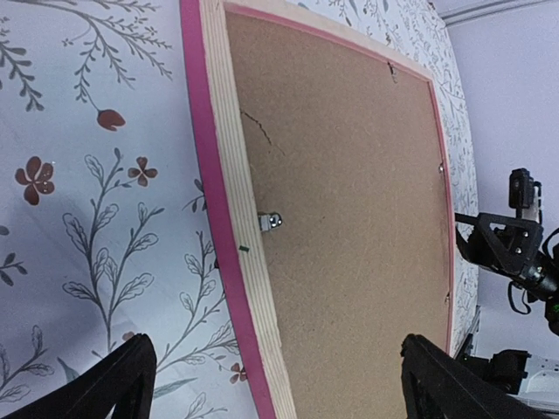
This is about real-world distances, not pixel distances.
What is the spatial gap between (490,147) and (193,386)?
726 mm

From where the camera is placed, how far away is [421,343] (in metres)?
0.082

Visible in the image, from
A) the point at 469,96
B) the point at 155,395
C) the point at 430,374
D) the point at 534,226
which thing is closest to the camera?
the point at 430,374

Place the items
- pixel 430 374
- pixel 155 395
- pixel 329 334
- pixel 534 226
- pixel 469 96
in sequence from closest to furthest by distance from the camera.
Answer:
1. pixel 430 374
2. pixel 155 395
3. pixel 329 334
4. pixel 534 226
5. pixel 469 96

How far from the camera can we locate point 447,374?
0.207 feet

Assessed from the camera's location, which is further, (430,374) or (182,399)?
(182,399)

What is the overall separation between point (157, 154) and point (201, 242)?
0.044 meters

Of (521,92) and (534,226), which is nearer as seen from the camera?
(534,226)

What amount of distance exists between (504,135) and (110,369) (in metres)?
0.758

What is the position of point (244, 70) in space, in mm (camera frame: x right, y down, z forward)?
(-16, -66, 135)

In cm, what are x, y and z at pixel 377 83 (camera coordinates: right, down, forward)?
(8.5, -10.3, 22.6)

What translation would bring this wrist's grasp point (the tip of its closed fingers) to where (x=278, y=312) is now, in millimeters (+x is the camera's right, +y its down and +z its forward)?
(0, 4, 53)

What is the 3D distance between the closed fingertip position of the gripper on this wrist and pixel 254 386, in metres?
0.070

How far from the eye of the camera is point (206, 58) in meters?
0.117

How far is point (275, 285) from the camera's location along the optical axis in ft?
0.477

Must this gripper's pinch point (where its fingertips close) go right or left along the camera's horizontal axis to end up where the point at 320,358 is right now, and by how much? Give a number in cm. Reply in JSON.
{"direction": "right", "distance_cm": 2.7}

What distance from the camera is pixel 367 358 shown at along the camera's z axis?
207 millimetres

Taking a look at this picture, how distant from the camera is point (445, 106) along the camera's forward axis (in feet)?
1.356

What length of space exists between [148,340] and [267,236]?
0.242 ft

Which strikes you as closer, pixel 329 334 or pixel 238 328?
pixel 238 328

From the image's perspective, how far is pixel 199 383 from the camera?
12.8 cm

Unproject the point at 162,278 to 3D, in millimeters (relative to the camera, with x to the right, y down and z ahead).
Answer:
(-50, 32, 121)

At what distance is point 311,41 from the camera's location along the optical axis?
171mm

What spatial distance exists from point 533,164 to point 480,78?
23.4 centimetres

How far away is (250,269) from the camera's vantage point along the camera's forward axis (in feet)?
0.423

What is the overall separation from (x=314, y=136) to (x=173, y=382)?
0.497ft

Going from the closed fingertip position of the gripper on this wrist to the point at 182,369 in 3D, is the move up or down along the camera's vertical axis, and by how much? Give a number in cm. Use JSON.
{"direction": "down", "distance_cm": 2.7}
